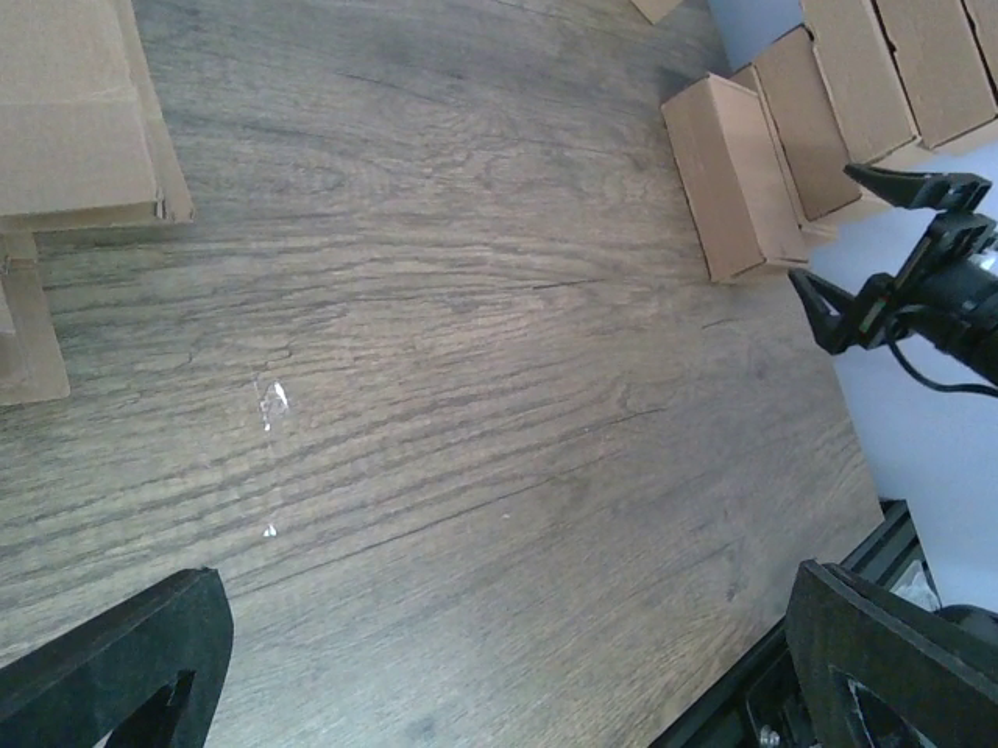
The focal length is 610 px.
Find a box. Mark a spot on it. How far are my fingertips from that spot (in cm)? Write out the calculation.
Where the fingertips would meet: pixel (509, 601), depth ≈ 9.5 cm
Box: pixel (714, 120), depth ≈ 54.8 cm
Forward = object depth − fingertip depth = 54.8 − 9.5 = 45.3 cm
Right of the fingertips ≈ 18.9 cm
Down from the fingertips ≈ -26.8 cm
Distance = √(forward² + right² + down²) = √(45.3² + 18.9² + (-26.8)²) = 55.9 cm
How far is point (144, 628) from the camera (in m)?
0.074
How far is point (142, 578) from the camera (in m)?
0.237
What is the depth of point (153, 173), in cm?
23.8
